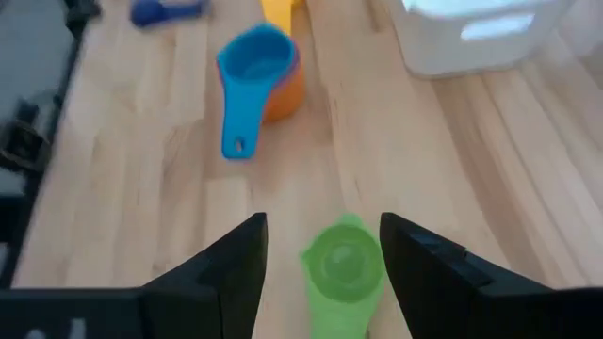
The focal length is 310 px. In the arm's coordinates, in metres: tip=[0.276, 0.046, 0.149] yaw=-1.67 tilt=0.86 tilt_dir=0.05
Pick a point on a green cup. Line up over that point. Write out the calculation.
Green cup: at (342, 259)
Where the gripper would land: (345, 280)
Offset right in the image: about -0.002 m
Offset up in the image: about 0.016 m
Image right, in the arm's axes = (cos(yaw), sin(yaw)) = (cos(-1.67), sin(-1.67)) = (-0.099, -0.995)
Image up, in the arm's axes = (-sin(yaw), cos(yaw)) = (0.995, -0.099)
Move = offset right * image right + offset up * image up = -0.002 * (-0.099, -0.995) + 0.016 * (0.995, -0.099) = (0.016, 0.000) m
Goal = tip + move = (0.276, 0.046) + (0.016, 0.000) = (0.292, 0.046) m
Distance to move = sqrt(0.016^2 + 0.000^2) = 0.016 m
Lined up already (within 0.02 m)? 0.016 < 0.02, so yes
